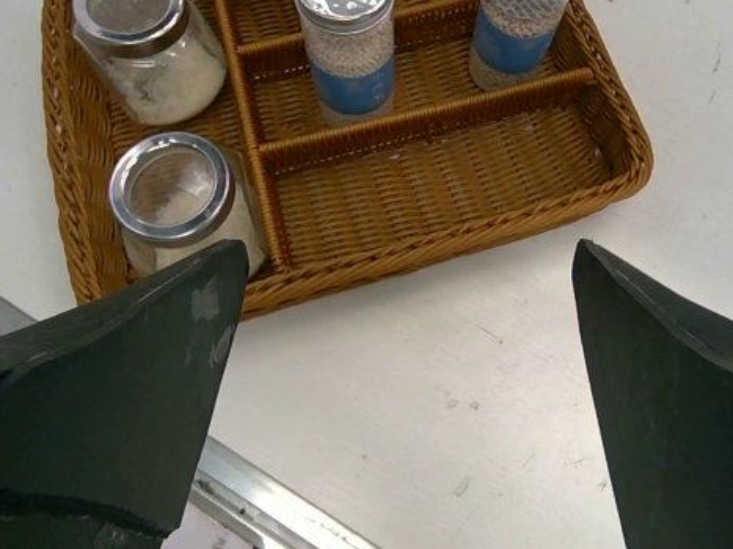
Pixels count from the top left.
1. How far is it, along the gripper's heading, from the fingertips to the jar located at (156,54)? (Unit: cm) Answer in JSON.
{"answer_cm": 23.9}
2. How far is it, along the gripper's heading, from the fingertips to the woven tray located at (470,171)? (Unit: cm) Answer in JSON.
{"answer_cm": 23.4}
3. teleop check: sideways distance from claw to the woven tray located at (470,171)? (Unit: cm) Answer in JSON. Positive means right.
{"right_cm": 3.3}
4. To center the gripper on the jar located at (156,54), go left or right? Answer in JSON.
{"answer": "left"}
